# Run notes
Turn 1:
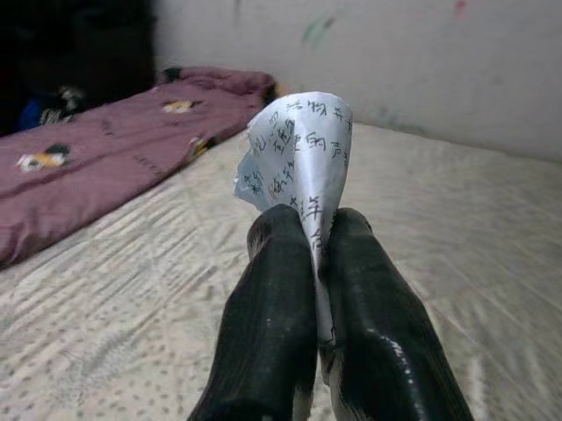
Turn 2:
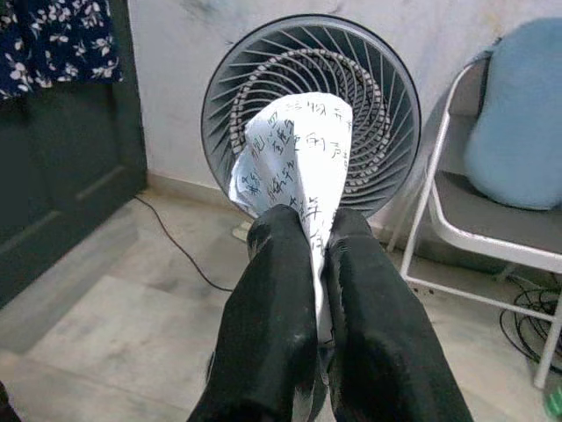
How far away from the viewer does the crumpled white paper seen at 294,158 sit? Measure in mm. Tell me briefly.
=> 91 millimetres or so.
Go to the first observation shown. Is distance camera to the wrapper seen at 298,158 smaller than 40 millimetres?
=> No.
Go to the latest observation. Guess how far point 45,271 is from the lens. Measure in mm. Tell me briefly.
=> 1003 millimetres from the camera.
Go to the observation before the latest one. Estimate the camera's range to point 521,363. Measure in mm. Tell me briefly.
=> I'd estimate 443 millimetres.
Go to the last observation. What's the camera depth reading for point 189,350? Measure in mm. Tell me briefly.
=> About 870 millimetres.
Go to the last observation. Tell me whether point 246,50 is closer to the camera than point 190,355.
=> Yes.
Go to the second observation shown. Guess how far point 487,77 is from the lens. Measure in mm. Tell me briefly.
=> Roughly 869 millimetres.
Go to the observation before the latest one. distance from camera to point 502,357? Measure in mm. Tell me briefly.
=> The depth is 449 millimetres.
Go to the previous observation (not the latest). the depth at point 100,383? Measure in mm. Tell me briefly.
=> Its depth is about 384 millimetres.
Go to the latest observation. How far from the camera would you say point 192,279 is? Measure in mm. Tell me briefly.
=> Its depth is about 1044 millimetres.
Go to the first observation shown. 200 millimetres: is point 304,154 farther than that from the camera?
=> No.
